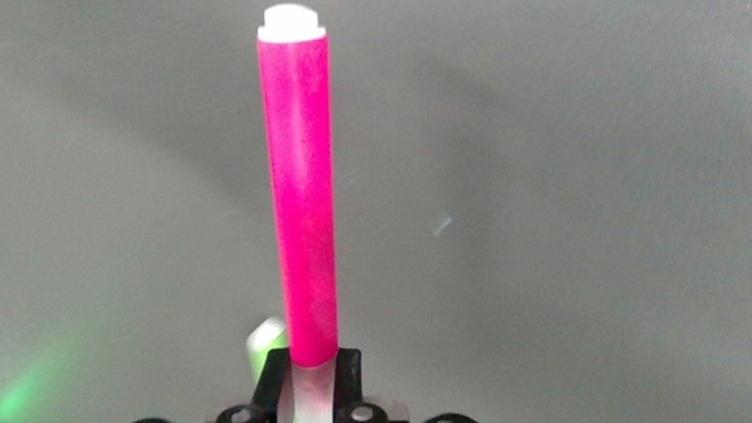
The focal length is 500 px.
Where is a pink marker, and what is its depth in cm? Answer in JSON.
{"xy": [293, 44], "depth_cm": 9.4}
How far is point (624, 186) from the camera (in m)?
0.218
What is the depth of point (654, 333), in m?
0.256
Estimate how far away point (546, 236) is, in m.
0.241
